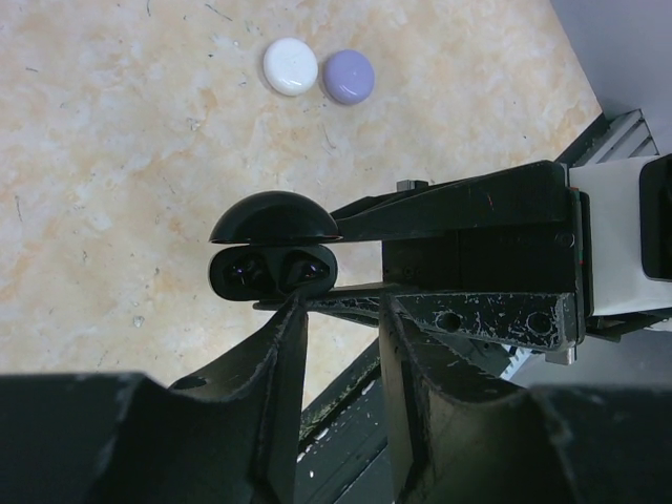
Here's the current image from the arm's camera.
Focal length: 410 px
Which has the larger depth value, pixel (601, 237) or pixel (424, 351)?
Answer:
pixel (601, 237)
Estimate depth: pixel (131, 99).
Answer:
13.0 inches
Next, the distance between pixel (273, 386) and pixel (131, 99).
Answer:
13.1 inches
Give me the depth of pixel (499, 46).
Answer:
18.7 inches
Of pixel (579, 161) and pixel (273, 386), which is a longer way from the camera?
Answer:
pixel (579, 161)
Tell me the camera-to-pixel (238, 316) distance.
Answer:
14.5 inches
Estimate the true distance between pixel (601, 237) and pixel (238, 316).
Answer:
11.5 inches
